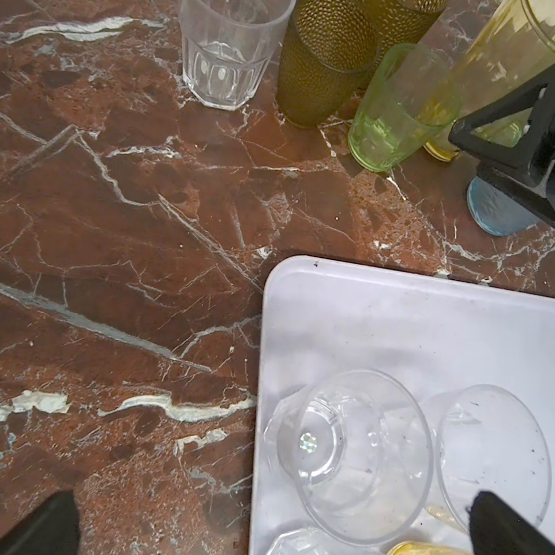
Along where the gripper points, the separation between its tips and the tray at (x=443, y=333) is 23.5 cm.
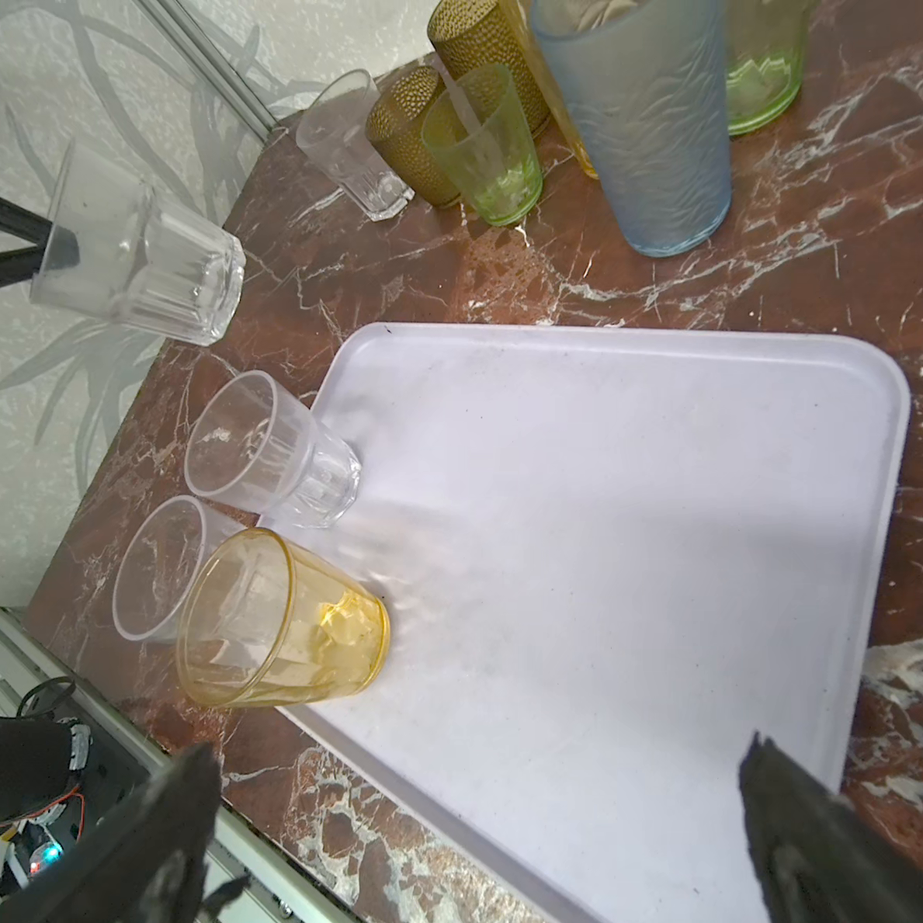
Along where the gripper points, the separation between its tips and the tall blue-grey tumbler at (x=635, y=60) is 22.1 cm.
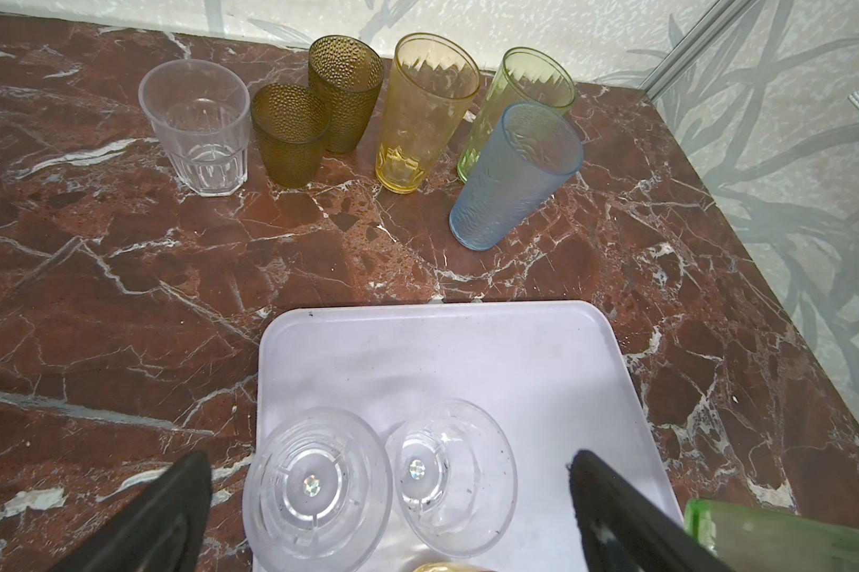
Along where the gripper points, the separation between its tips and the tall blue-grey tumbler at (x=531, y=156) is 27.0 cm.
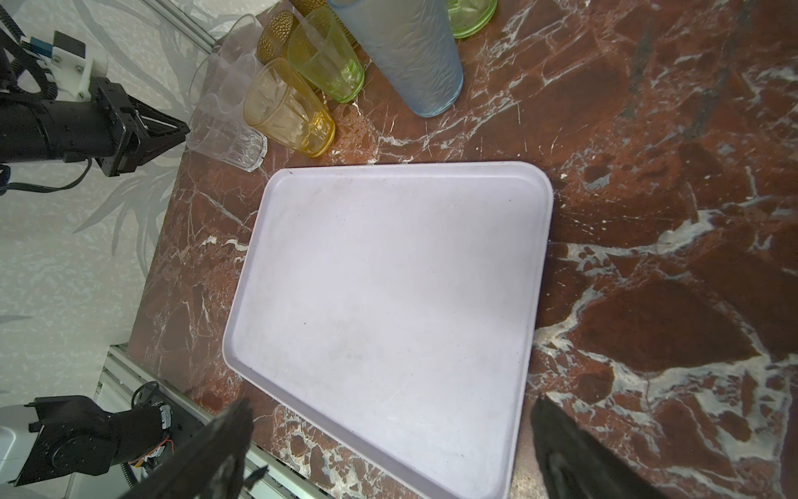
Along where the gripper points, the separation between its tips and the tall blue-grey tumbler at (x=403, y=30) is 20.9 cm.
